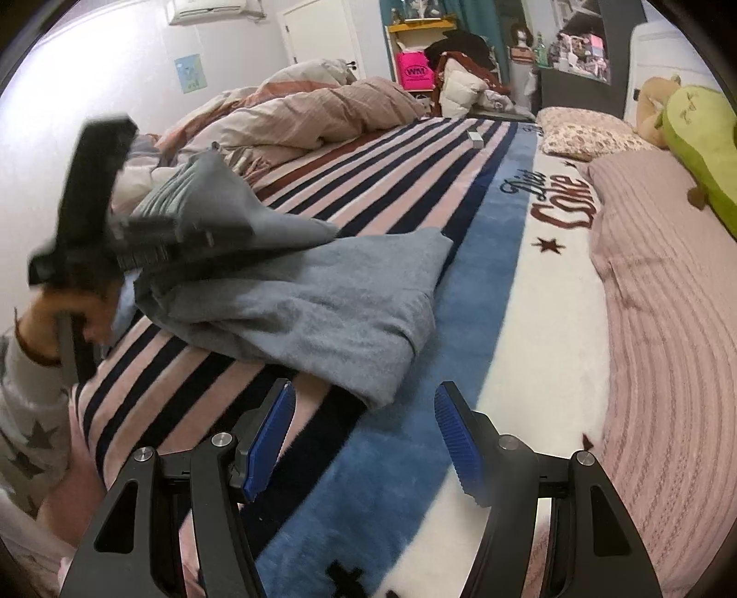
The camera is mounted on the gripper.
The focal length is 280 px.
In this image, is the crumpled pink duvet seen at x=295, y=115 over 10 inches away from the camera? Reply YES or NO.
YES

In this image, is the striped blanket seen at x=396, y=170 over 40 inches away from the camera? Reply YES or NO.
NO

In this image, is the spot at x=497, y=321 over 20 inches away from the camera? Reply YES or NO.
NO

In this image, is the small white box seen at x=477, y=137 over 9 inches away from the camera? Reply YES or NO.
YES

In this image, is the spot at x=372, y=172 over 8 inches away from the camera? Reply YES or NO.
YES

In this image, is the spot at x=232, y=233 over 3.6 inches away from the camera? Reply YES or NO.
YES

